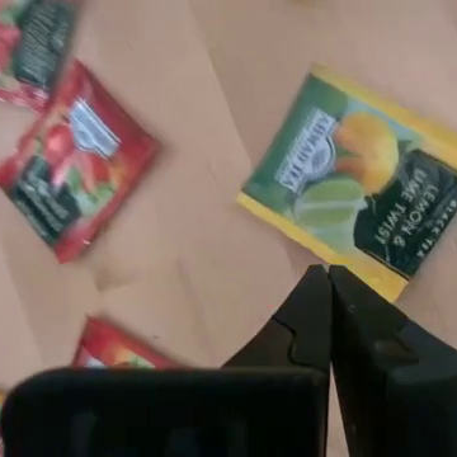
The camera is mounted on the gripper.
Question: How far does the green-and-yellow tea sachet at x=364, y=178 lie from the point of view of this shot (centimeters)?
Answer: Maybe 15.7 cm.

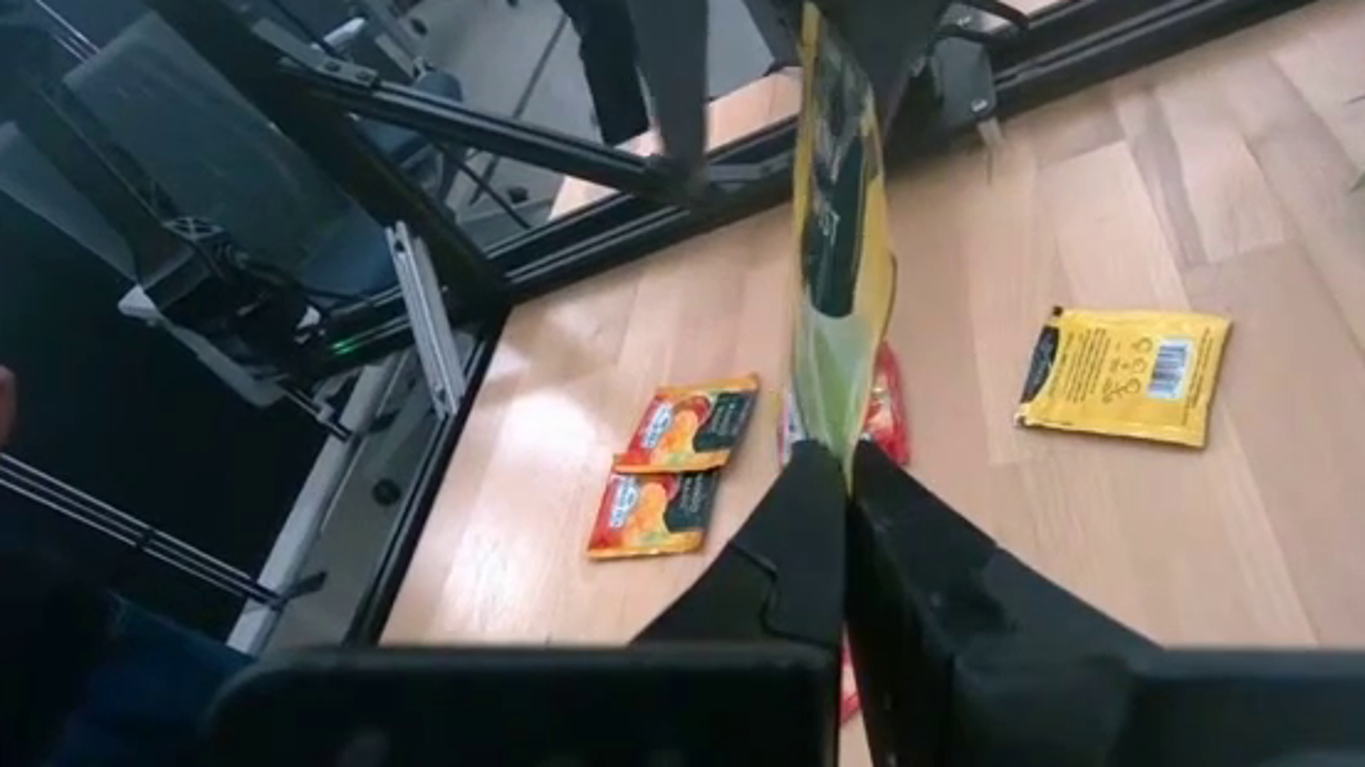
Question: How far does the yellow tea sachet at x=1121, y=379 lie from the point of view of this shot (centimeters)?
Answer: Maybe 33.5 cm.

